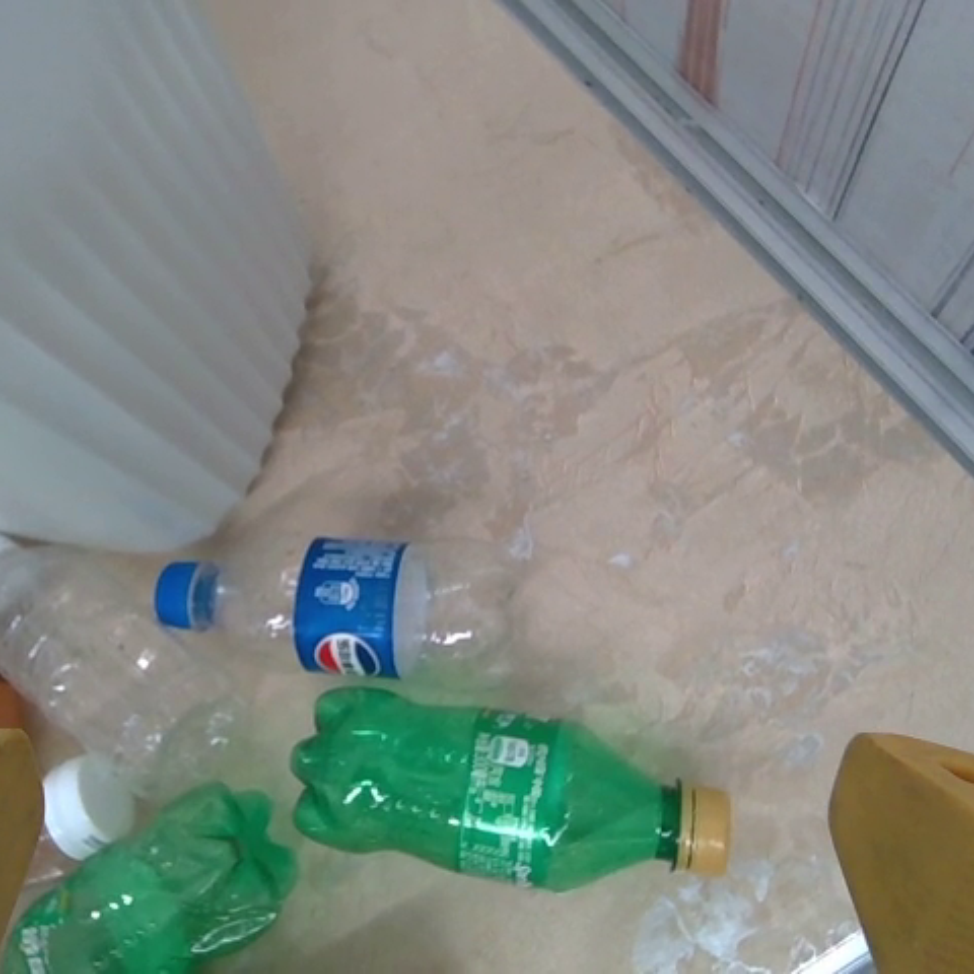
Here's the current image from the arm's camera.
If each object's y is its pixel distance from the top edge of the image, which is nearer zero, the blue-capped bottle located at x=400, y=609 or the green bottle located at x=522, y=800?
the blue-capped bottle
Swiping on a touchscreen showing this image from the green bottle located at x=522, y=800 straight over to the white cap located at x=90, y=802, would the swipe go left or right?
left
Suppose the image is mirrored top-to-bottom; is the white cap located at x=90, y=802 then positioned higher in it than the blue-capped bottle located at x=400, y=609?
yes
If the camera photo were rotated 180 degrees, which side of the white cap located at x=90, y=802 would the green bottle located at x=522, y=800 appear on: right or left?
left
